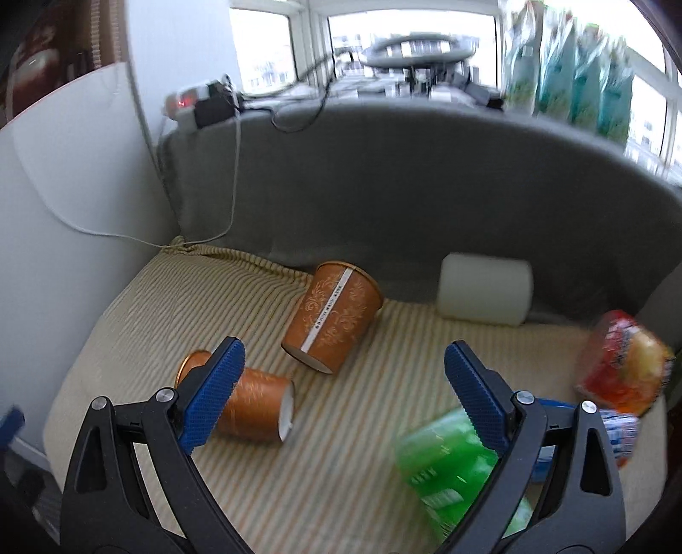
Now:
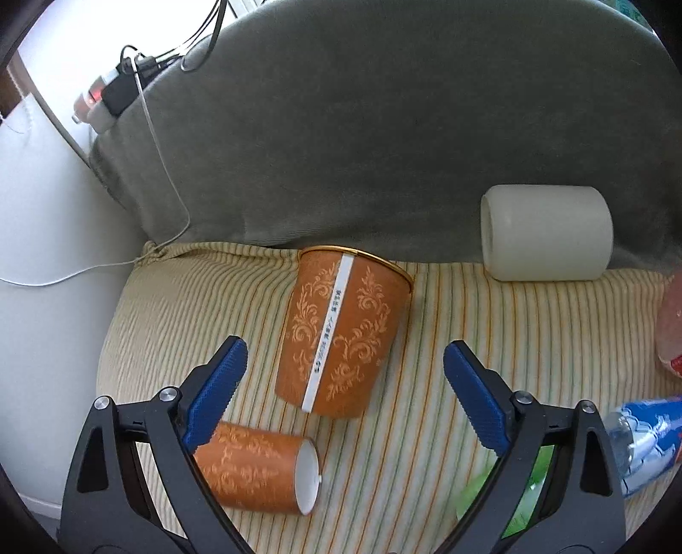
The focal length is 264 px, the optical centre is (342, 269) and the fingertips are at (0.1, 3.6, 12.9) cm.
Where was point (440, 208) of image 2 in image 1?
[412, 264]
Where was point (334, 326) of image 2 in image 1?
[333, 304]
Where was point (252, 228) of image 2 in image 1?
[277, 250]
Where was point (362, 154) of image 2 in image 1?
[370, 218]
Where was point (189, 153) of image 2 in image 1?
[251, 182]
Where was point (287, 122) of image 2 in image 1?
[328, 186]
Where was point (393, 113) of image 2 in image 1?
[397, 196]
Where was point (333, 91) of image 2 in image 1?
[365, 172]
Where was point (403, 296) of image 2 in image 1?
[375, 306]
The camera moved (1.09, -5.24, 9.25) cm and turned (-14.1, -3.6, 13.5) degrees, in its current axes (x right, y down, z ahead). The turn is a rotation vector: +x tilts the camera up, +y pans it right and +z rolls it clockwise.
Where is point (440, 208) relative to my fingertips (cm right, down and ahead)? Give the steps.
In image 1: (412, 264)
Lens distortion: too large to triangulate
Estimated depth ≈ 19.3 cm
Right of the camera ≈ 7.7 cm
Down from the camera ≈ -4.8 cm
Offset = (right, down, depth) − fingertips = (7.7, -4.8, 19.3) − (0.1, 3.6, 12.9) = (7.6, -8.4, 6.4) cm
Would the fingertips close on that exact spot? no
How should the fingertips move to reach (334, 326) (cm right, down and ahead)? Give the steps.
In image 1: (333, 304)
Lens distortion: small
With the camera's turn undone = (333, 304) rotated by (14.1, 3.6, -13.5) degrees = (350, 238)
Parallax in y = 238 − 326 = -88 px
Pixels from centre = 238 − 269 = -31 px
Depth = (focal length × move down − pixels from centre × move ahead) / parallax = (264 × (-5.24) − (-31) × 9.25) / (-88) = (-1383.36 − (-286.75)) / (-88) = -1096.61 / (-88) = 12.5 cm
Right of the camera = (x − centre x) × depth / focal length = (334 − 342) × 12.5 / 264 = -0.4 cm
Down from the camera = (y − centre y) × depth / focal length = (326 − 269) × 12.5 / 264 = 2.7 cm
Offset = (right, down, depth) − fingertips = (-0.4, 2.7, 12.5) − (0.1, 3.6, 12.9) = (-0.5, -0.9, -0.4) cm
Would the fingertips close on that exact spot? maybe
